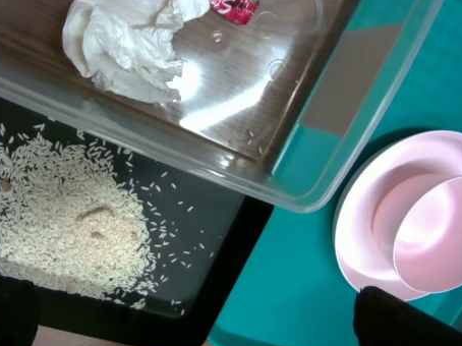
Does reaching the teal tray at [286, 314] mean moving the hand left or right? right
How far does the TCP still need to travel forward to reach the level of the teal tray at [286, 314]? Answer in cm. 19.3 cm
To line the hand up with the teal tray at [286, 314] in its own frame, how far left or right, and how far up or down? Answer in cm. right: 9.7 cm / down: 22.0 cm
